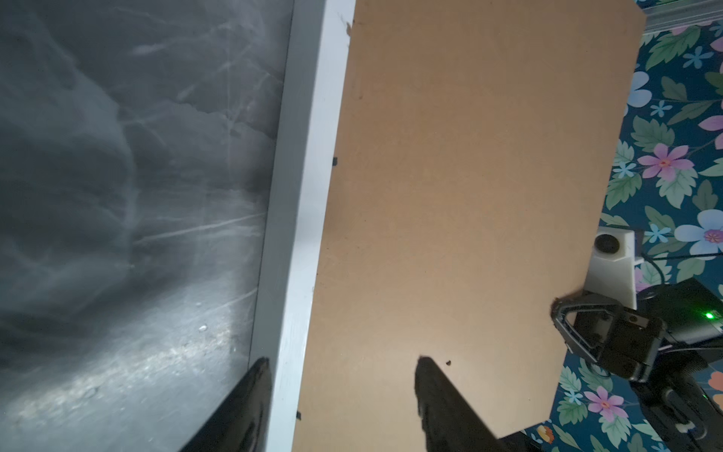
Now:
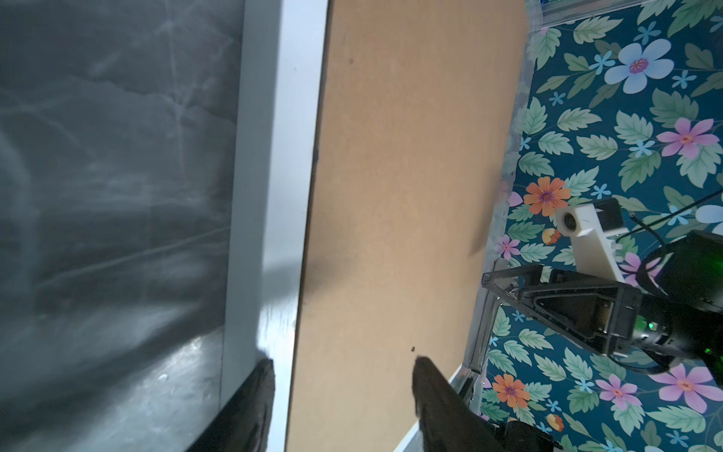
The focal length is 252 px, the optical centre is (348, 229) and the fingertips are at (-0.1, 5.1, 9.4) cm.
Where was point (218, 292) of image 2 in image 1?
[247, 265]
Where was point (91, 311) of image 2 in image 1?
[162, 267]
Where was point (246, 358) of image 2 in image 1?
[275, 313]
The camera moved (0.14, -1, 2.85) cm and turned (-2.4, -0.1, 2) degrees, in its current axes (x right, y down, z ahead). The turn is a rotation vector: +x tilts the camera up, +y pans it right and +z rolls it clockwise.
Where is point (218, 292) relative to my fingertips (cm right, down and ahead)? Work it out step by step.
In image 1: (247, 265)
Lens distortion: small
Corrected for the turn = (247, 265) rotated by (2.4, 0.1, -2) degrees = (249, 258)
Shift in y = 258 - 292 = -34 px
Pixels from centre = 258 - 229 = 29 px
Depth = (focal length * move down - pixels from centre * move ahead) / shift = (252 * (-1) - 29 * 2.85) / (-34) = (-252 - 82.65) / (-34) = -334.65 / (-34) = 9.8 cm
Right of the camera ~ -5.0 cm
Down from the camera ~ 2.3 cm
Offset = (right, down, depth) - fingertips = (-5.0, 2.3, 9.8) - (-0.1, 5.1, 9.4) = (-4.9, -2.8, 0.4) cm
Between the fingers? no
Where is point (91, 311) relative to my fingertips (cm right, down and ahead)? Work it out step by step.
In image 1: (162, 267)
Lens distortion: small
Corrected for the turn = (162, 267) rotated by (2.4, 0.1, -2) degrees = (165, 263)
Shift in x = 165 - 91 = 74 px
Pixels from centre = 165 - 348 = -183 px
Depth = (focal length * move right - pixels from centre * move ahead) / shift = (252 * 0.14 - (-183) * 2.85) / 74 = (35.28 - (-521.55)) / 74 = 556.83 / 74 = 7.5 cm
Right of the camera ~ -7.7 cm
Down from the camera ~ 2.3 cm
Offset = (right, down, depth) - fingertips = (-7.7, 2.3, 7.5) - (-0.1, 5.1, 9.4) = (-7.6, -2.8, -1.9) cm
Between the fingers? no
